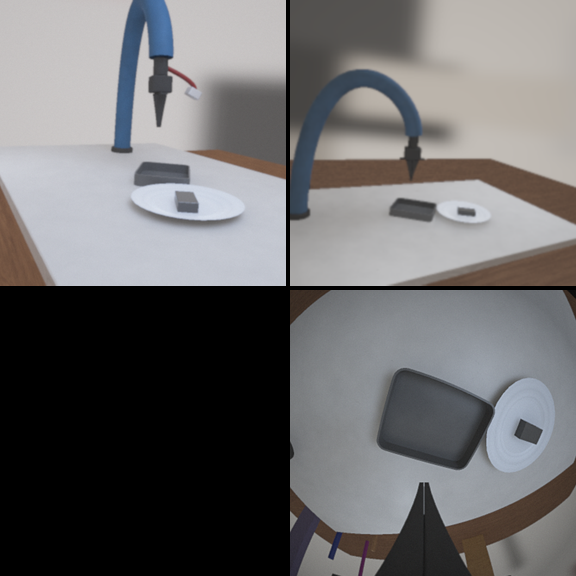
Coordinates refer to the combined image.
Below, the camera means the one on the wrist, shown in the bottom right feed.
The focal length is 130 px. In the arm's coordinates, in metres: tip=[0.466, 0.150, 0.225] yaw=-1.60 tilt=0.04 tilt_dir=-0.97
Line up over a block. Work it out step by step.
Block: pixel (528, 432)
Spot straight below the gripper: (420, 429)
Offset right in the image ~ 0.242 m
Offset up in the image ~ 0.011 m (measured parallel to the ground, though from here the point appears below the landing spot)
Image right, in the arm's axes = (cos(yaw), sin(yaw)) = (cos(-1.60), sin(-1.60)) = (-0.029, -1.000)
Image up, in the arm's axes = (-sin(yaw), cos(yaw)) = (1.000, -0.029)
Move = offset right * image right + offset up * image up = 0.242 * (-0.029, -1.000) + 0.011 * (1.000, -0.029) = (0.004, -0.242) m
Goal = tip + move = (0.466, 0.150) + (0.004, -0.242) = (0.470, -0.092) m
Distance to move = sqrt(0.004**2 + (-0.242)**2) = 0.242 m
Already lined up (within 0.02 m)? 0.242 >= 0.02, so no
